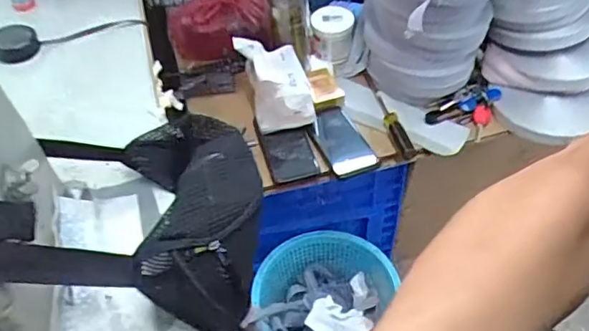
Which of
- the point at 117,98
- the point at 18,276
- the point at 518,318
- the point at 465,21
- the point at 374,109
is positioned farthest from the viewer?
the point at 374,109

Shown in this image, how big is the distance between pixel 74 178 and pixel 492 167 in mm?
847

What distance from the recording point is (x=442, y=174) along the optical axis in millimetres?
1029

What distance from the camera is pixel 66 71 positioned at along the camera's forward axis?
634 mm

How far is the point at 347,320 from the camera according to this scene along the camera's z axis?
3.360 ft

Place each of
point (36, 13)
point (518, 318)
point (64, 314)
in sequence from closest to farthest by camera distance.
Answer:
point (518, 318), point (64, 314), point (36, 13)

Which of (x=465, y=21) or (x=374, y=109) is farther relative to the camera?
(x=374, y=109)

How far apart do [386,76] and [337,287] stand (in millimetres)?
420

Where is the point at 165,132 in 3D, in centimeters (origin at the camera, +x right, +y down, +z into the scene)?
(-12.8, -3.3, 54.0)

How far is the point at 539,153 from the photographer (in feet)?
3.725

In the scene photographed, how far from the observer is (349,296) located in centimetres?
106.8

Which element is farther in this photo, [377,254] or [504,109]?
[377,254]

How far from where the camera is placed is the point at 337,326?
3.317 ft

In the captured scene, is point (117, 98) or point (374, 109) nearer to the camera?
point (117, 98)

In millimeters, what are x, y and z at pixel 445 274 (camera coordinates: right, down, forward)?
(78, 57, 284)

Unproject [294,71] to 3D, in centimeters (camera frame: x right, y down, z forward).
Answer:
(-0.1, -15.3, 89.1)

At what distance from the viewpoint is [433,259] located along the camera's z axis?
299 mm

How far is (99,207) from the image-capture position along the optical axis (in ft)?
1.645

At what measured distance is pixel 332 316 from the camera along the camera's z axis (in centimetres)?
101.9

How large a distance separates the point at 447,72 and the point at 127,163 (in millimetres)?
575

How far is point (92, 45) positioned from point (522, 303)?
0.564 metres

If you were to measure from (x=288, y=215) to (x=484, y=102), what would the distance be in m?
0.397

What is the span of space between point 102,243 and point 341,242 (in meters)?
0.656
